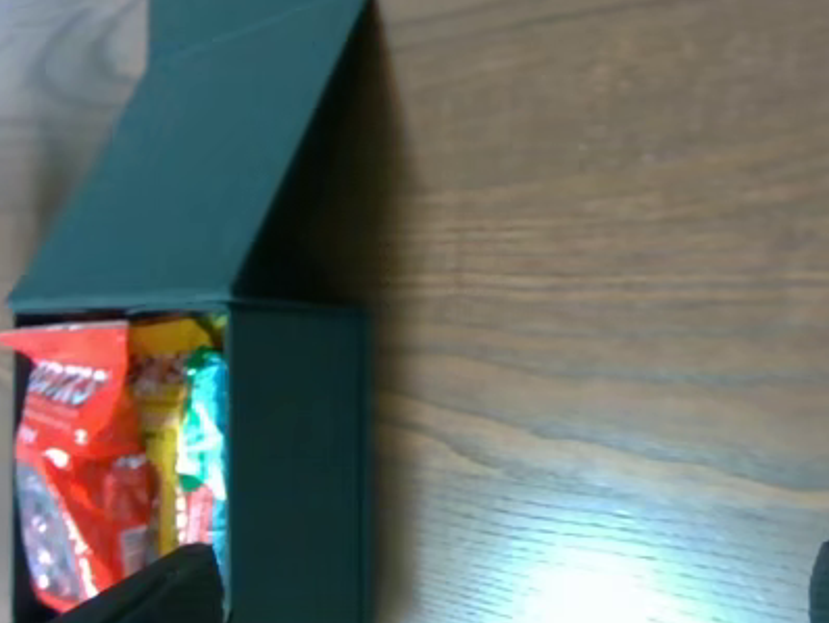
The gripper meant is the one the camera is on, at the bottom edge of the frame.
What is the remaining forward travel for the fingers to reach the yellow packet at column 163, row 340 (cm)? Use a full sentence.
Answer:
The fingertips would come level with the yellow packet at column 163, row 340 after a forward move of 23.9 cm.
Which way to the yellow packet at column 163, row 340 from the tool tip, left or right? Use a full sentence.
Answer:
In this image, the yellow packet at column 163, row 340 sits on the gripper's left.
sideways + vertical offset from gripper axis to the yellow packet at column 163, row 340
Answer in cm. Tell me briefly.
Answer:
It's 17.6 cm left and 6.8 cm down.
